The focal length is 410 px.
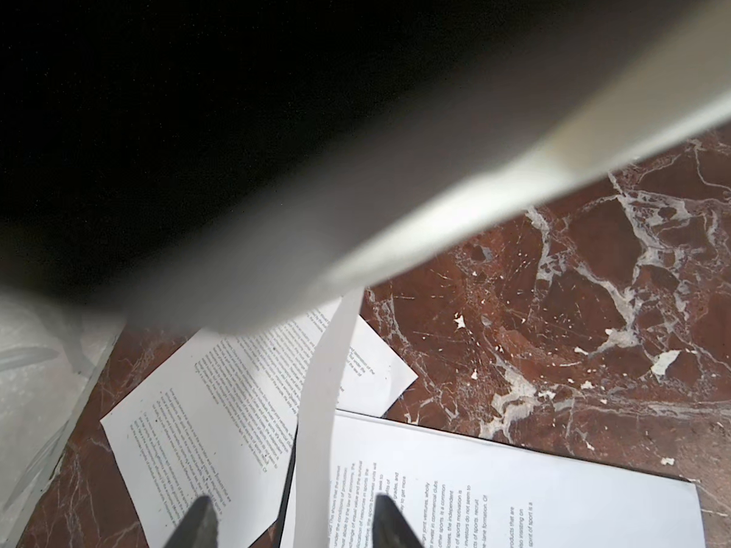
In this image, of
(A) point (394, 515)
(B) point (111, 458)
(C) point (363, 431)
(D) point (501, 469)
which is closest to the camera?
(A) point (394, 515)

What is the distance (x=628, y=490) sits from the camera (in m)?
0.345

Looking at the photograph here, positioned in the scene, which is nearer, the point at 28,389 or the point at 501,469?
the point at 501,469

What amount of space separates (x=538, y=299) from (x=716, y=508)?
0.179m

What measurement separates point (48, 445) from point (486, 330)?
1.663 ft

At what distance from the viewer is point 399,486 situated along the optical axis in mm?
362

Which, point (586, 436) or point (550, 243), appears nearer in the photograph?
point (586, 436)

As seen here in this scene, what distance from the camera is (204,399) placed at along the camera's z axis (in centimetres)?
42.5

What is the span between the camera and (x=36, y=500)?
40.1 cm

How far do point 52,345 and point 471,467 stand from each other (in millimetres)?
466

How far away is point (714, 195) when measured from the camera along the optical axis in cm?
44.5

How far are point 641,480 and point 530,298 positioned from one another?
0.155 meters

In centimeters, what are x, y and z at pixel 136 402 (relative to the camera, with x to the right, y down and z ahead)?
(-26.7, 14.0, 43.6)

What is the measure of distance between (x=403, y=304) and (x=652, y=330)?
0.681 ft

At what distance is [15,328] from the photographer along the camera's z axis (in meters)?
0.386

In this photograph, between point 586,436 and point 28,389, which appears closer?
point 586,436

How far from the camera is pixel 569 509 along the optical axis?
0.342m

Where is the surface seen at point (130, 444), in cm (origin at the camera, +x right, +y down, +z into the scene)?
(-26.2, 17.7, 41.5)

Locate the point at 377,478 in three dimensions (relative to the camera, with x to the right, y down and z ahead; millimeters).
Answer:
(7, 168, 366)

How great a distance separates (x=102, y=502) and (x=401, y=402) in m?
0.331

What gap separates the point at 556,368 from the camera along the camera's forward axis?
0.395m

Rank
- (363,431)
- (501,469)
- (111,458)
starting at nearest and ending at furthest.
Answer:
(501,469) → (363,431) → (111,458)

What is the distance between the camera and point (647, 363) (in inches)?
15.26
